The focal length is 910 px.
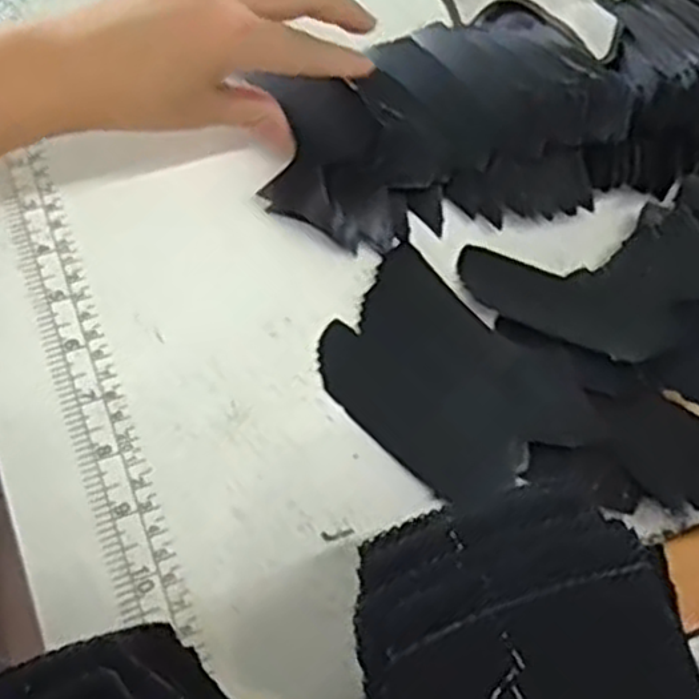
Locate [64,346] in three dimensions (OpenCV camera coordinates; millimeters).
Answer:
(-120, -1, 376)

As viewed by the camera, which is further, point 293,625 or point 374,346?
point 374,346

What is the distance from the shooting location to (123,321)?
15.31 inches

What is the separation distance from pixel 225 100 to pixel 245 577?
0.638 ft

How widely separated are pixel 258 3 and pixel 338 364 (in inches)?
5.99

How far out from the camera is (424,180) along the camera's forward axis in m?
0.425

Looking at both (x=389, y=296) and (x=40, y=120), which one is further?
(x=389, y=296)

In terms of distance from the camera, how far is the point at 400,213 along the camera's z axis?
0.427 m

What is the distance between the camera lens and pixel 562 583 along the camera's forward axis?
273 mm

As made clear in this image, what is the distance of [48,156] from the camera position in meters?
0.421

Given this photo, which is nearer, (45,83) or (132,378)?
(45,83)

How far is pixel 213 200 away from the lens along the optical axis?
0.420 metres

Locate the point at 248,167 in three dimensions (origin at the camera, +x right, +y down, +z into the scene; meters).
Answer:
(-0.048, -0.087, 0.427)

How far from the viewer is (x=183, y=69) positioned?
0.357 metres

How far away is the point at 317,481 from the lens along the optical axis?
36.7 centimetres

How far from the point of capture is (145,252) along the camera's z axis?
40.4 cm

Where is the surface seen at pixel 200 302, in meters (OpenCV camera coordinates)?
(-0.066, -0.021, 0.399)

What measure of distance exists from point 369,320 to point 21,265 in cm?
15.5

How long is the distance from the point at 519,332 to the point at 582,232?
0.198ft

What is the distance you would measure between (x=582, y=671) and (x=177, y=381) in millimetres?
195
